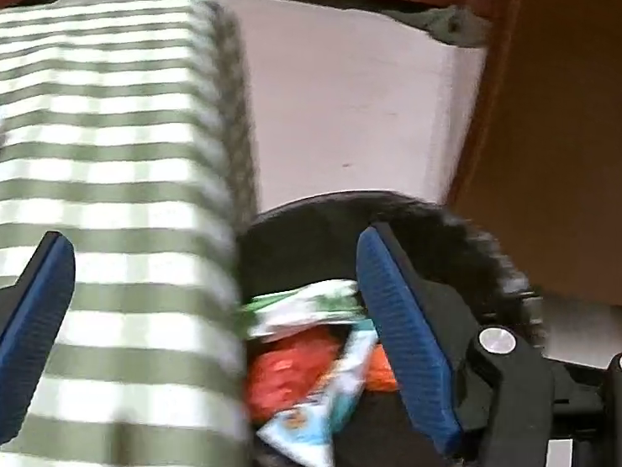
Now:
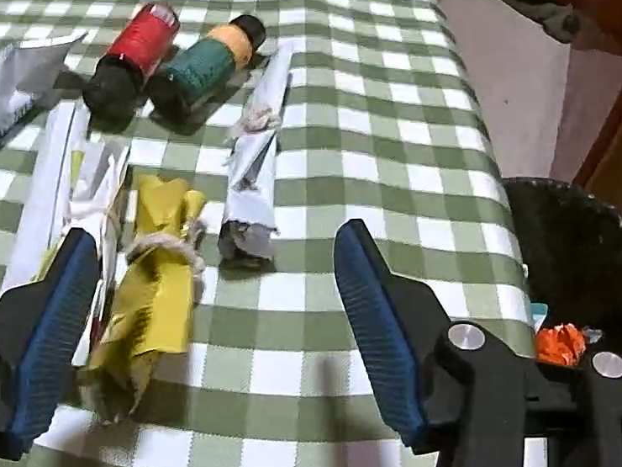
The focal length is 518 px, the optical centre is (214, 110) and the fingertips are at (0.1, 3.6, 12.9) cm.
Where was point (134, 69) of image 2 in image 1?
out of view
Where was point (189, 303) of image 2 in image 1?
out of view
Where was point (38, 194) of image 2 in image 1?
out of view
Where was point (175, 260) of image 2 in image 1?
out of view
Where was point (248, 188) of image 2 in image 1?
out of view
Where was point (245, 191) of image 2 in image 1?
out of view
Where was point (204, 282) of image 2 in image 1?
out of view
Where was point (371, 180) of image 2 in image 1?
[49, 223]
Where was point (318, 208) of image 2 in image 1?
out of view
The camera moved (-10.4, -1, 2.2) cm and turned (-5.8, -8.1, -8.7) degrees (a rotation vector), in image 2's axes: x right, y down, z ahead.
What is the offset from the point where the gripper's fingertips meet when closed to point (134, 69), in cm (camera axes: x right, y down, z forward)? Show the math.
Same point in image 1: out of view, so can't triangulate
Depth by eye ≈ 22.5 cm
Right of the camera = (x - centre x) · depth / focal length = (134 - 214) · 22.5 / 518 = -3.5 cm
Down from the camera = (y - centre y) · depth / focal length = (69 - 110) · 22.5 / 518 = -1.8 cm
From the fingertips = (right, down, depth) - fingertips = (-3.5, -1.8, 22.5) - (0.1, 3.6, 12.9) = (-3.6, -5.4, 9.6) cm
Between the fingers? no
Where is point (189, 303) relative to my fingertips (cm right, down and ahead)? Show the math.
Same point in image 1: out of view, so can't triangulate
Depth by eye ≈ 13.3 cm
Right of the camera ≈ -0.7 cm
Down from the camera ≈ 5.2 cm
From the fingertips = (right, down, depth) - fingertips = (-0.7, 5.2, 13.3) - (0.1, 3.6, 12.9) = (-0.8, 1.6, 0.4) cm
Between the fingers? maybe
